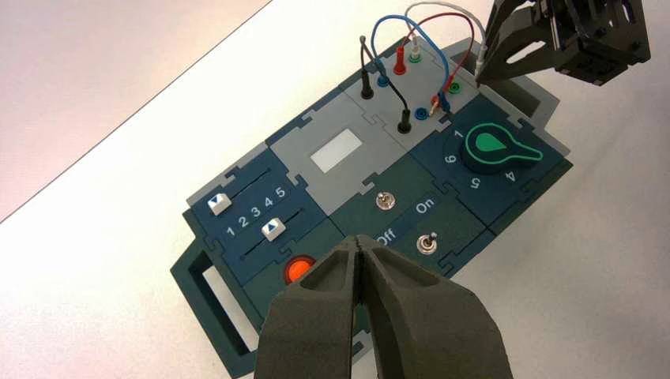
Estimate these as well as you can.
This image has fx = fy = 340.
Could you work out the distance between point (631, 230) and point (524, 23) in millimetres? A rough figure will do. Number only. 274
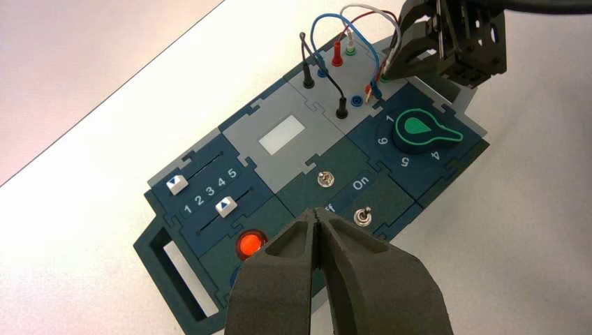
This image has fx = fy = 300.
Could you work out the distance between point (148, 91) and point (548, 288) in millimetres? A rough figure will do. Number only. 601
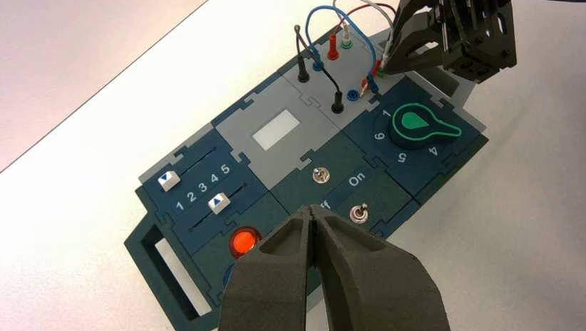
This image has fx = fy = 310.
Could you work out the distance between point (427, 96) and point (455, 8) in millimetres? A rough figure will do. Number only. 128
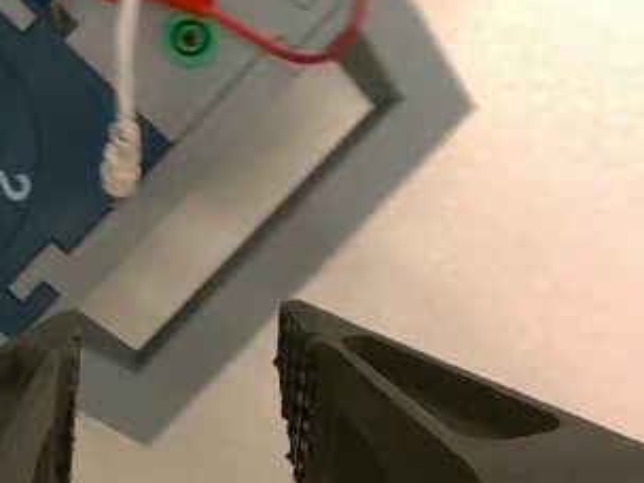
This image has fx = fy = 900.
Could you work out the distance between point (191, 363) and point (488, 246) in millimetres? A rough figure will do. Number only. 137
